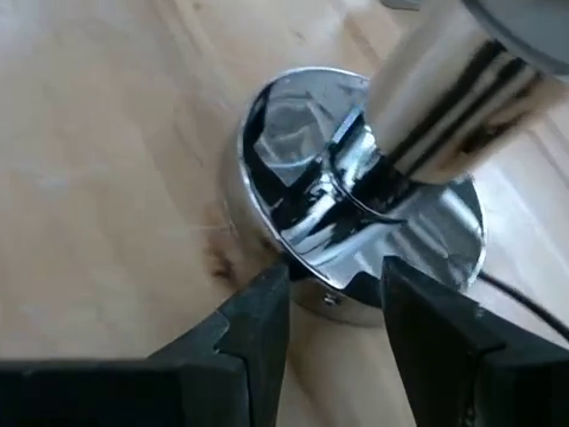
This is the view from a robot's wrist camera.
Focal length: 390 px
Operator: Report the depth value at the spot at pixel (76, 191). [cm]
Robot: 10.4 centimeters
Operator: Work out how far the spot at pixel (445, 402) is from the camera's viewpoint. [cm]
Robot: 6.9 centimeters
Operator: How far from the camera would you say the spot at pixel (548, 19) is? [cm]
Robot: 6.3 centimeters
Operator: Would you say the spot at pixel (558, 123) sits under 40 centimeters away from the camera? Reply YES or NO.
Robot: YES
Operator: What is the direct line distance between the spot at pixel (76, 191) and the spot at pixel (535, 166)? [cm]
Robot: 24.7 centimeters
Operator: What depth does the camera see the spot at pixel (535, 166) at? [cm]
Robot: 23.1 centimeters
